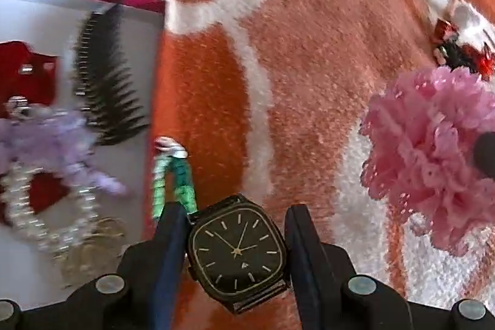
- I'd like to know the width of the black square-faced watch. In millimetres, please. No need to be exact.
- roughly 30 mm
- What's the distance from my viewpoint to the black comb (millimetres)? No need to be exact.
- roughly 242 mm
